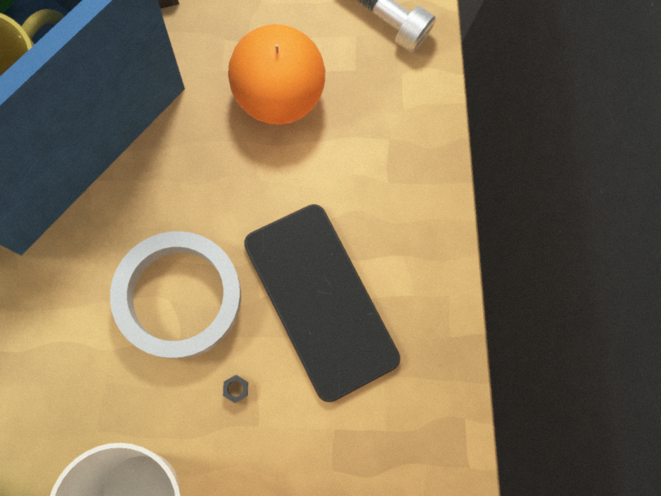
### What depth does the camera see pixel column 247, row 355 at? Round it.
0.53 m

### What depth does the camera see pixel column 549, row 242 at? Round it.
0.83 m

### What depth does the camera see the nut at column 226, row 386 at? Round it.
0.51 m

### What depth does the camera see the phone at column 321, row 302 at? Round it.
0.53 m

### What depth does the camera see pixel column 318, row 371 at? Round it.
0.52 m

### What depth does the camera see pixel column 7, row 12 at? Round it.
0.57 m

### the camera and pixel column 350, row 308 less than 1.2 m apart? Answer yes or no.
yes

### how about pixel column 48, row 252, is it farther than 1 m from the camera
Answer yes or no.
no

